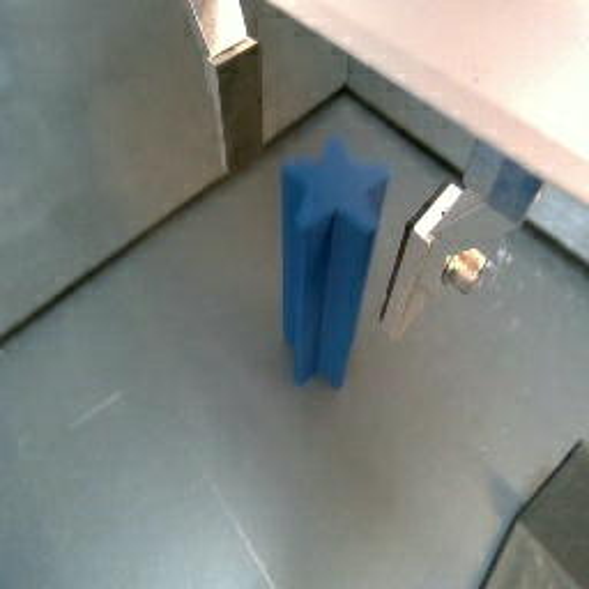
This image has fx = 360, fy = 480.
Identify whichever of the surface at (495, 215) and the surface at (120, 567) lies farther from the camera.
That would be the surface at (120, 567).
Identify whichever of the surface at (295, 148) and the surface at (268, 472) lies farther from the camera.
That would be the surface at (295, 148).
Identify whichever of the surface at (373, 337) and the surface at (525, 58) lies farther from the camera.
That would be the surface at (373, 337).
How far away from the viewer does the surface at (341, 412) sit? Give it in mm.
Approximately 202 millimeters.
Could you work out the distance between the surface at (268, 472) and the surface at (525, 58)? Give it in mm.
Approximately 169 millimeters.
